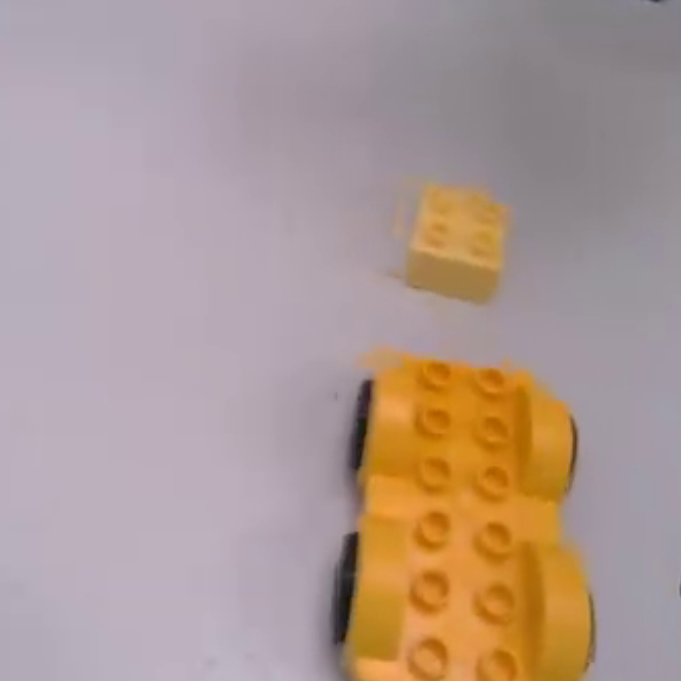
**Question:** Ignoring left-right and up-down, how far ahead of the fingers along the approach axis is the yellow block seen at 457,244, in cm?
**Answer:** about 18.3 centimetres

**Question:** Would a move to the left bring the gripper in line with the yellow block seen at 457,244?
**Answer:** no

